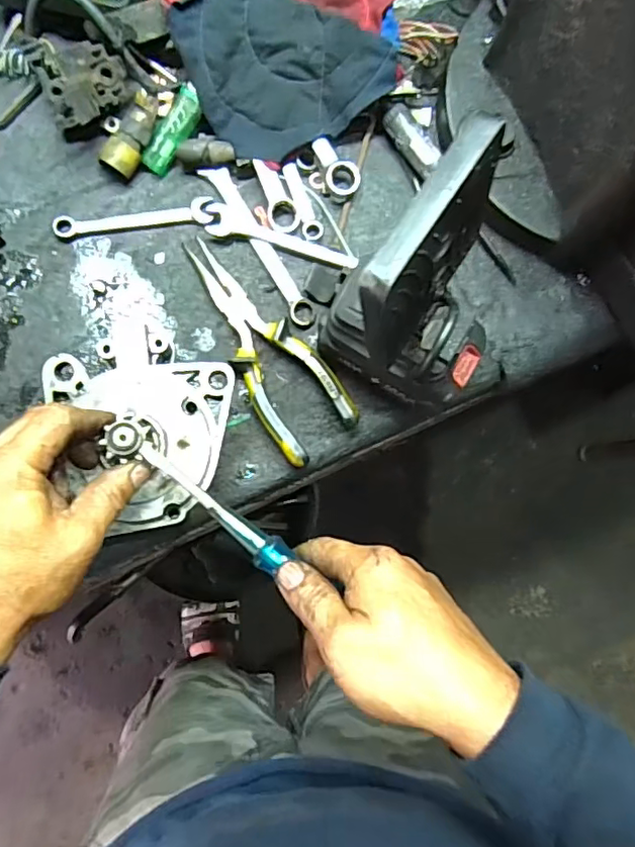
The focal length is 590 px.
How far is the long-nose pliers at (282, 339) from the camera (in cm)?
46.5
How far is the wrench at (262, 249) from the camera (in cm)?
48.1
